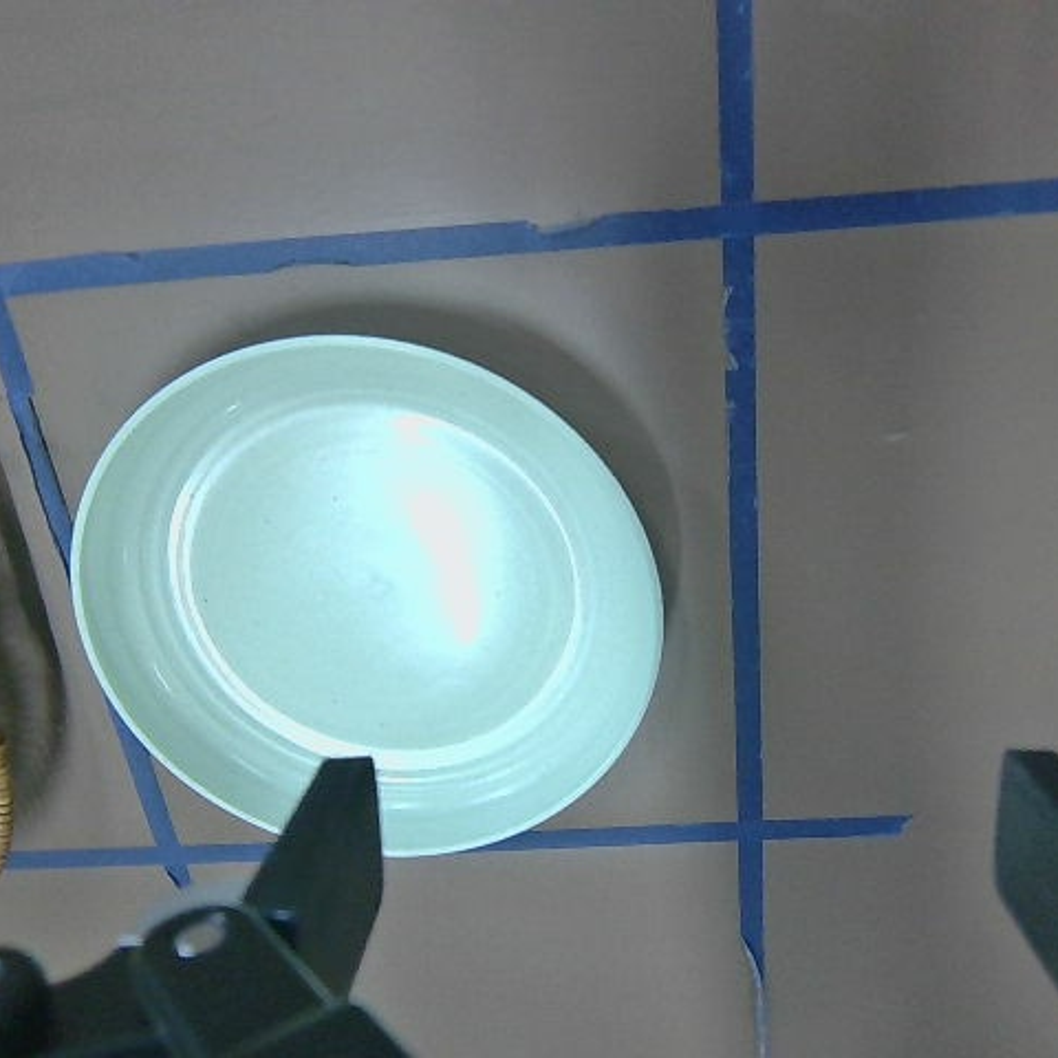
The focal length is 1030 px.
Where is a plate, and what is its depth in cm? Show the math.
Position in the image: (353, 549)
Edges: (76, 537), (660, 649)
Size in pixels = √((660 - 76)² + (649 - 537)²) = 595 px
Real size ≈ 19.5 cm
Depth = focal length × real size / size in pixels = 1030 × 19.5 / 595 = 33.8 cm
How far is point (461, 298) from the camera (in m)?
0.321
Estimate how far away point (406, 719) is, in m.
0.381
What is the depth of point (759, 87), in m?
0.293
